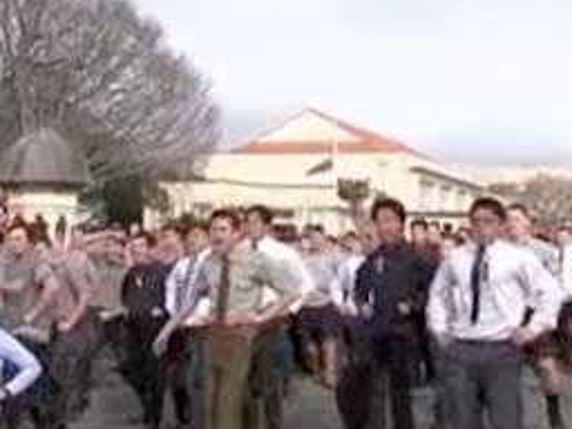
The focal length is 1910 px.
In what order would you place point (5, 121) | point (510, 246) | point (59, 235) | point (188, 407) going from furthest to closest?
point (5, 121), point (59, 235), point (188, 407), point (510, 246)

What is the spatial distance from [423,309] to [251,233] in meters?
1.30

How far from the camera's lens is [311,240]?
74.8ft

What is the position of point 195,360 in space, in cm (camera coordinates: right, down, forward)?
(-64, 104, 1354)

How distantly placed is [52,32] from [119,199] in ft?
33.0

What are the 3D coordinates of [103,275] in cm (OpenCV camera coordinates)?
(-161, 54, 1685)

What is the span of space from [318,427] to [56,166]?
525 inches

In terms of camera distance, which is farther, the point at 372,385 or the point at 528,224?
the point at 528,224

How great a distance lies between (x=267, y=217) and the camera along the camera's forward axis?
1348cm

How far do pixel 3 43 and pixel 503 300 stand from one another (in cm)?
6073

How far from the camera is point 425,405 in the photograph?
17.3m

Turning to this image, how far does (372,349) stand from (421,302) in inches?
17.8

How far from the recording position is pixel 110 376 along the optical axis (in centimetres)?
1987

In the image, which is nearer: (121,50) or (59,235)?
(59,235)

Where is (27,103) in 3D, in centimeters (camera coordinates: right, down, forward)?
(-972, -416, 7169)

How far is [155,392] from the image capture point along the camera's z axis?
15.8 meters

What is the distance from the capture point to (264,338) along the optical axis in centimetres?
1303

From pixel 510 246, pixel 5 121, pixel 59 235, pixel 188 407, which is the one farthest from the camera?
pixel 5 121

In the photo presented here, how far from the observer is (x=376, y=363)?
12.7m

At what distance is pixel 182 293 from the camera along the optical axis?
1409 centimetres

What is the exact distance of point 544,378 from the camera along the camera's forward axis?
53.7 ft

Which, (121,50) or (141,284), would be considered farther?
(121,50)

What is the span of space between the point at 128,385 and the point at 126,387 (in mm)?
1496
